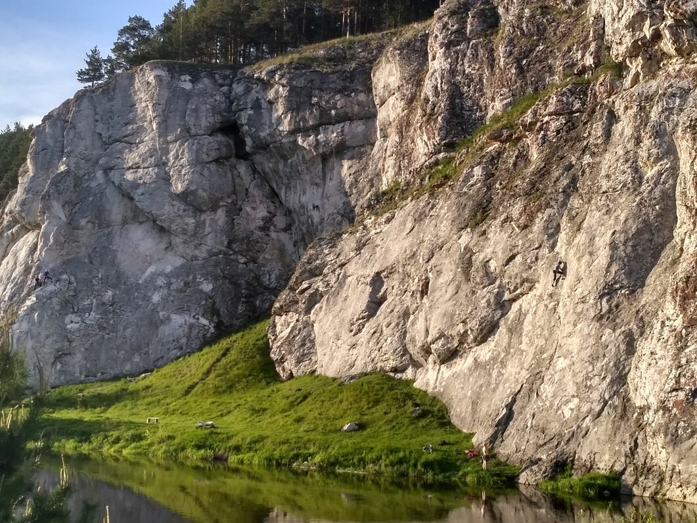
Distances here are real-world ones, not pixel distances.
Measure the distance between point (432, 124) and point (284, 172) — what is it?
16.6 metres

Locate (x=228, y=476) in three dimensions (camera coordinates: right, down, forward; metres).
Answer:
(-6.15, 11.17, 47.31)

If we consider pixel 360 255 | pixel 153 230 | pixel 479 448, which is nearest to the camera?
pixel 479 448

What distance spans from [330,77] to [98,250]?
25136mm

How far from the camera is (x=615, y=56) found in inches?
2140

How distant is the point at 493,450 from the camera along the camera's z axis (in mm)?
45275

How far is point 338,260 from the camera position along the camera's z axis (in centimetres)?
6861

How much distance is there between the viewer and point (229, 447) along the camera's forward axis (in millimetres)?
53562

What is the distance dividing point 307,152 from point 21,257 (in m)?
27.6

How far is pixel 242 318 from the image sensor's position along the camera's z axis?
251ft

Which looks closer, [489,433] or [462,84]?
[489,433]

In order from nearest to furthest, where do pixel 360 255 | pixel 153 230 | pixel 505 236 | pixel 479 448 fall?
pixel 479 448 < pixel 505 236 < pixel 360 255 < pixel 153 230

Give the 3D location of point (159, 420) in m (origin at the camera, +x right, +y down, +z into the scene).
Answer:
(-12.56, 10.67, 61.50)

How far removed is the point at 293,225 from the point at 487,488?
41727mm

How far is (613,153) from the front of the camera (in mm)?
49710

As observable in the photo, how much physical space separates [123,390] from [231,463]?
2175 cm

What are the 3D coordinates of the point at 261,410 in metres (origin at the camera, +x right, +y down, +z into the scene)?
(-5.58, 9.72, 59.11)

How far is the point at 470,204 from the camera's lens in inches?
2315

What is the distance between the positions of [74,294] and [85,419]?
16.4 metres

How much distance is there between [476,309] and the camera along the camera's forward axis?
5312cm

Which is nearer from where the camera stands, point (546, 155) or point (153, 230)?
point (546, 155)

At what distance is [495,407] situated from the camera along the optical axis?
1872 inches

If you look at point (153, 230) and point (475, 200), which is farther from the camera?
point (153, 230)
